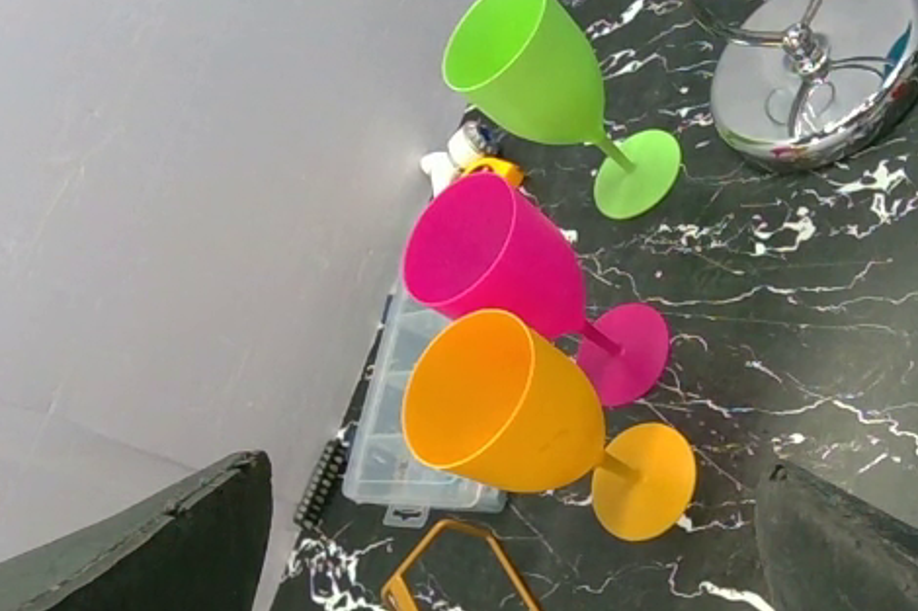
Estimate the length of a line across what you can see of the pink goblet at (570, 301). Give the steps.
Real size ≈ 18.4 cm
Edges: (421, 218), (667, 355)
Size in the image = √((667 − 421)² + (355 − 218)²) = 282 px
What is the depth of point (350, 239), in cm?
75.1
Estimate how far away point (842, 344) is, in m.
0.476
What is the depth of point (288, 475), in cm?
72.7
